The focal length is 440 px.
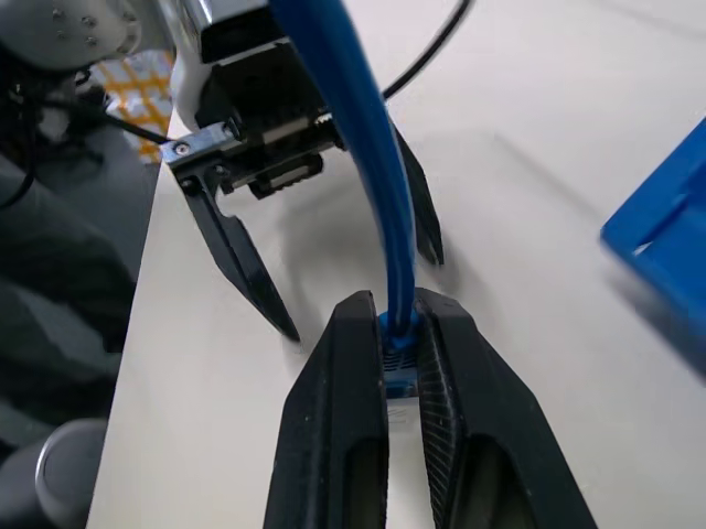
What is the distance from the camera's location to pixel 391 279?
7.7 centimetres

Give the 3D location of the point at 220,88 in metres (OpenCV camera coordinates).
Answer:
(-0.045, -0.063, 0.153)

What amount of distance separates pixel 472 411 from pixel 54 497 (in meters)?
0.36

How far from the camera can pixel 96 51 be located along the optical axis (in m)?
0.22

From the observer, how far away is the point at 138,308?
0.857 feet

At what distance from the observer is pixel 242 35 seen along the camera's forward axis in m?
0.14

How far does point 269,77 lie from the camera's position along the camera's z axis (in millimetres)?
156

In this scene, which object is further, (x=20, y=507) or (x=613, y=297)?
(x=20, y=507)

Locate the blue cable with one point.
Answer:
(374,154)

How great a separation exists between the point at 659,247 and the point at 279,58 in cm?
14.6

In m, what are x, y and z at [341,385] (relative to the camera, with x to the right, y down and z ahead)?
(-0.001, 0.018, 0.065)

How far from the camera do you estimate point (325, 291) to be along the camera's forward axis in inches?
8.78

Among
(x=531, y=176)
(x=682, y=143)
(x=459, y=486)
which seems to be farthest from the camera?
(x=531, y=176)

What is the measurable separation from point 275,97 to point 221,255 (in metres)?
0.06

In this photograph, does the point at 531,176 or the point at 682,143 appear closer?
the point at 682,143

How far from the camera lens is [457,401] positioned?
0.06 meters

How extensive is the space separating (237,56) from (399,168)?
0.11m

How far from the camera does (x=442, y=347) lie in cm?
7.2
